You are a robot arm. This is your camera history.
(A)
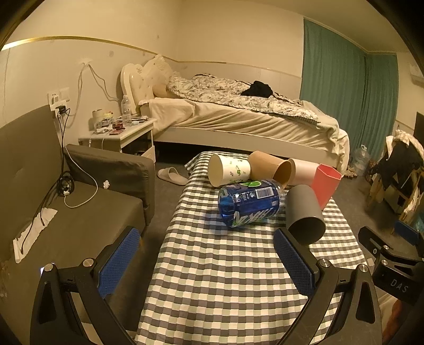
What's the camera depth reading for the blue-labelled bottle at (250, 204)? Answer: 244 millimetres
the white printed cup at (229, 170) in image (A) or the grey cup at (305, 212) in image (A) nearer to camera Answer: The grey cup
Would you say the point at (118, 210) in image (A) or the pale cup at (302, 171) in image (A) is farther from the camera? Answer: The point at (118, 210) in image (A)
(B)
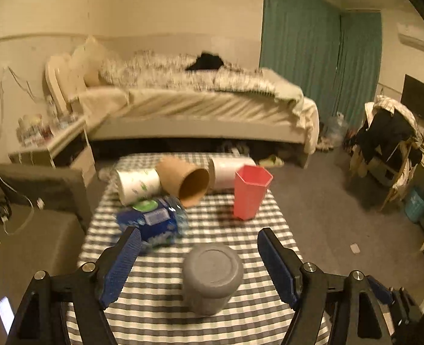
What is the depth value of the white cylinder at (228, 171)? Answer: 399 millimetres
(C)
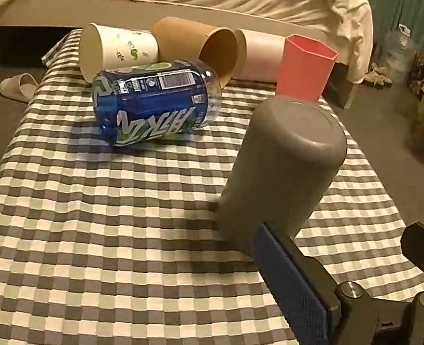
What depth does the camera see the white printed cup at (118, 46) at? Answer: 322 millimetres
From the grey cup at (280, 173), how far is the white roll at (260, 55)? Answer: 267 millimetres
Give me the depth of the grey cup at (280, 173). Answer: 188 millimetres
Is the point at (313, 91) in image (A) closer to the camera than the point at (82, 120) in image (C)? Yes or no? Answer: No
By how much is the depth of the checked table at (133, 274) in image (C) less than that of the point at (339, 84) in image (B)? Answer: 2324 millimetres
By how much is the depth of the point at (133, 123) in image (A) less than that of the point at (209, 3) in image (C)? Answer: 229 millimetres
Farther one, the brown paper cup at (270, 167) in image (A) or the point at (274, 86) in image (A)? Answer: The point at (274, 86) in image (A)
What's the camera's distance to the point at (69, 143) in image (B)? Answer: 990 millimetres
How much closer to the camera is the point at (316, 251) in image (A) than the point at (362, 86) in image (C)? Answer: 1792 millimetres
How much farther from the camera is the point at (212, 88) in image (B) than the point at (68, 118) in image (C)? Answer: 880 millimetres
